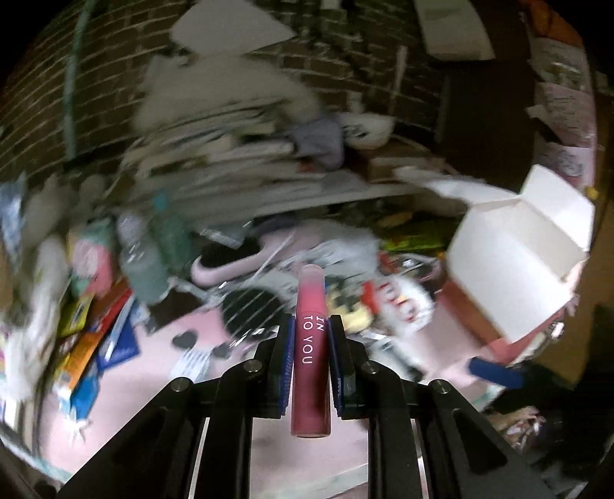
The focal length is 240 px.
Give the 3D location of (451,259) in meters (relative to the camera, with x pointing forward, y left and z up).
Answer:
(0.221, -0.156, 0.002)

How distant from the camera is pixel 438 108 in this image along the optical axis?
2.053 feet

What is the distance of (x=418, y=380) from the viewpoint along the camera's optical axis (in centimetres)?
16.3

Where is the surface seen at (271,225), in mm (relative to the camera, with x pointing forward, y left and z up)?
(332, 50, 51)

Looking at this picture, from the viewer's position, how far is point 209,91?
309mm

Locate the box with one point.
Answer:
[514, 253]

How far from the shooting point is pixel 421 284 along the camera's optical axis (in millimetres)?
266

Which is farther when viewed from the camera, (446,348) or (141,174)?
(141,174)

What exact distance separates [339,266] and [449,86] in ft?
2.614

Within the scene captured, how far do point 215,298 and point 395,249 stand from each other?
27.7 cm

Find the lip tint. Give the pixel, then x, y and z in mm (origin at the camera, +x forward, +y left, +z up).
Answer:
(310,357), at (108, -2, -46)

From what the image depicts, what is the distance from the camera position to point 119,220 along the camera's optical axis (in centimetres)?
18.3

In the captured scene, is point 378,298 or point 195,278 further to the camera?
point 195,278

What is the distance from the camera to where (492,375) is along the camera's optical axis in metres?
0.136

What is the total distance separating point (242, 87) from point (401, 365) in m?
0.476

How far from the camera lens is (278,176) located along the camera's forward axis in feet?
1.040

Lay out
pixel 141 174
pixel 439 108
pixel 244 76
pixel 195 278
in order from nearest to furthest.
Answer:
pixel 195 278 → pixel 141 174 → pixel 244 76 → pixel 439 108

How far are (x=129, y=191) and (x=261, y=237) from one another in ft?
0.772

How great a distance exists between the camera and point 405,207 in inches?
17.21
